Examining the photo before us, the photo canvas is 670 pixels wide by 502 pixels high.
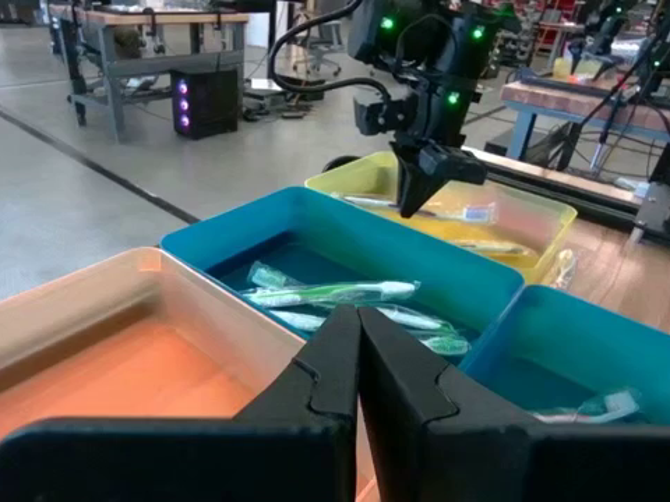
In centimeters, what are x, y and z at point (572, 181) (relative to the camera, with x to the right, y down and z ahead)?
(39.1, -11.4, 76.2)

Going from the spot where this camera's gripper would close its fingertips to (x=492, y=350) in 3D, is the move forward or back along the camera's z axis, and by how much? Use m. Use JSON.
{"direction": "forward", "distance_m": 0.221}

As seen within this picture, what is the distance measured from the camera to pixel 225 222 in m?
0.431

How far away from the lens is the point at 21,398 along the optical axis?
303 millimetres

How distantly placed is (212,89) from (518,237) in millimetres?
3321

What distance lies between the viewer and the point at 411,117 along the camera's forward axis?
0.446m

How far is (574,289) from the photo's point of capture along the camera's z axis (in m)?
0.496

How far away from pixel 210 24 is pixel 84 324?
355.4 centimetres

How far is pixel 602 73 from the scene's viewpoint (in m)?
1.762

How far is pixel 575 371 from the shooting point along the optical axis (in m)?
0.364

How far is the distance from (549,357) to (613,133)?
1.400m

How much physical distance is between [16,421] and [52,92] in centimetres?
487.9

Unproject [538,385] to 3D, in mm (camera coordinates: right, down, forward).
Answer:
(159, 106, 362)

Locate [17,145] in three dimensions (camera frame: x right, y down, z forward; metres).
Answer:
(-2.213, -0.734, 3.019)

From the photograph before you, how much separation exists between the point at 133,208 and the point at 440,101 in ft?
7.545

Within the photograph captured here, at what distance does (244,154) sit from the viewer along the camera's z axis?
10.838 ft

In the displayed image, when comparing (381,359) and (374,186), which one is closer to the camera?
(381,359)

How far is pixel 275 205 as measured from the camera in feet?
1.584

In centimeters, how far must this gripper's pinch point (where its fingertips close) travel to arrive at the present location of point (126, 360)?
29.5

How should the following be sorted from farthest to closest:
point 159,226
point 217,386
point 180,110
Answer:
point 180,110
point 159,226
point 217,386

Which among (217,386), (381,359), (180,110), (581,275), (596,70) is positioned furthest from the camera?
(180,110)

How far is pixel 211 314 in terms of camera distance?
34.8cm

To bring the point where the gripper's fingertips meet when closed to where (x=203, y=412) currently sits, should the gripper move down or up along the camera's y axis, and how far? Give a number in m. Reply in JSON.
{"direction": "down", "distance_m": 0.093}

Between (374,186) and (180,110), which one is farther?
(180,110)

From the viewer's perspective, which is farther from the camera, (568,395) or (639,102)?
(639,102)

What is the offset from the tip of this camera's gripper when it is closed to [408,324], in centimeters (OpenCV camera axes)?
(6.0, 4.5, 29.5)

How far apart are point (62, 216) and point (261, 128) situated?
1.954 m
